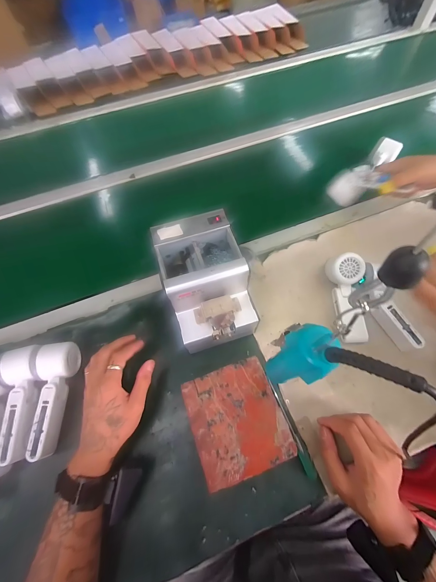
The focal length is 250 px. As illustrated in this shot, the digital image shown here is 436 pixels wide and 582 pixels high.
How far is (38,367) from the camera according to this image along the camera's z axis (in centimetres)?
39.6

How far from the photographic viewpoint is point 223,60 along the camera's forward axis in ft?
2.825

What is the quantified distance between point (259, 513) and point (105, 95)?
1152 millimetres

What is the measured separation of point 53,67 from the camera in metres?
0.804

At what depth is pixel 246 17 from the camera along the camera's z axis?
36.24 inches

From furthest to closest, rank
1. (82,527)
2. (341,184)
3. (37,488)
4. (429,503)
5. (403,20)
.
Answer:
(403,20) → (429,503) → (341,184) → (37,488) → (82,527)

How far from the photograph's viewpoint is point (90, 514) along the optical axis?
1.012 feet

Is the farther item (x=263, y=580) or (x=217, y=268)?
(x=263, y=580)

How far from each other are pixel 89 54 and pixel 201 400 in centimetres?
114.3

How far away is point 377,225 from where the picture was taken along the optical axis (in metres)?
0.516

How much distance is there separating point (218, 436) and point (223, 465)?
34 millimetres

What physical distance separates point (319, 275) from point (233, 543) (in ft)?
1.456

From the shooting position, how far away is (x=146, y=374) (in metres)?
0.378

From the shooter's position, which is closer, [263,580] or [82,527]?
[82,527]

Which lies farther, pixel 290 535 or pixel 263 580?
pixel 290 535

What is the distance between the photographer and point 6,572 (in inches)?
13.99

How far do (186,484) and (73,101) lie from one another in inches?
42.43

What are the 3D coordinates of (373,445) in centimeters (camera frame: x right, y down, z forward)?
(20.2, 20.1, 32.5)

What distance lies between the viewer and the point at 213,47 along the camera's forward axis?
0.842 metres

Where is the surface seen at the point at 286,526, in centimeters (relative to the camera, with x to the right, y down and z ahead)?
(12.0, 41.3, 43.9)

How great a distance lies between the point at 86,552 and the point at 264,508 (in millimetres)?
227

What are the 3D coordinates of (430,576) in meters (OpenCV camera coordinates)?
(0.248, 0.333, 0.292)

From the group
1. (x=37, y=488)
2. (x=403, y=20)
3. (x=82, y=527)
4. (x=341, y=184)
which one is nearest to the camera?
(x=82, y=527)
